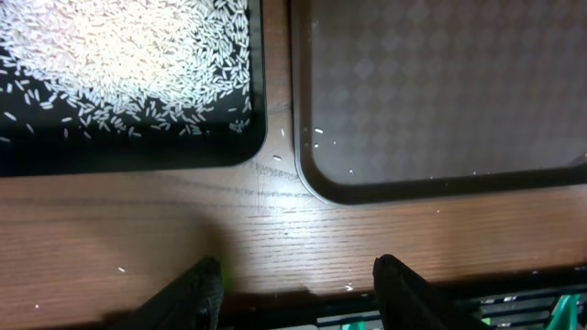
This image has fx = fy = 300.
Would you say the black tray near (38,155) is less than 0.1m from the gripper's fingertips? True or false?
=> False.
